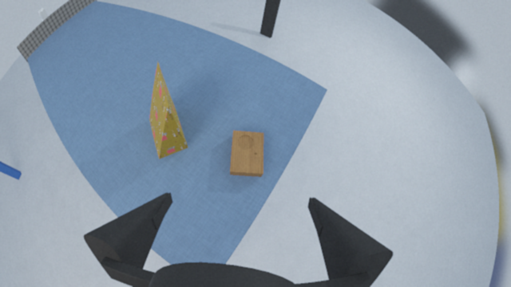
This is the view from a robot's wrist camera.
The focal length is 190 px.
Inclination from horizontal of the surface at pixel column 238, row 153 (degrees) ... 1°
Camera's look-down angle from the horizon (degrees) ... 65°
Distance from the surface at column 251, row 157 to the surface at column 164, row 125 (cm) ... 16.5 cm
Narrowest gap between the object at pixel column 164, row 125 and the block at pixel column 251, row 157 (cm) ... 8.9 cm
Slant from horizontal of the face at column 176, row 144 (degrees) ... 90°
